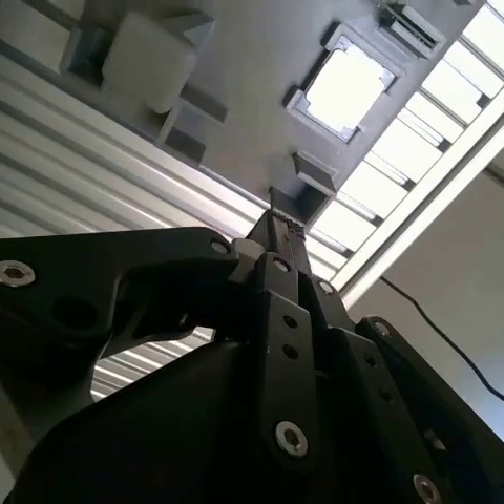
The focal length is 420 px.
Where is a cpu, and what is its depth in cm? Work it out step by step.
Position in the image: (349, 84)
Endpoints: (319, 72), (371, 106)
Apparent size = sqrt((371 - 319)^2 + (106 - 72)^2) = 62 px
True size ≈ 4.3 cm
Distance from the camera = focal length * true size / apparent size = 420 * 4.3 / 62 = 29.1 cm
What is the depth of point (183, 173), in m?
0.333
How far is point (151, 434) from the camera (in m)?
0.062
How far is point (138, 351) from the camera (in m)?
0.435
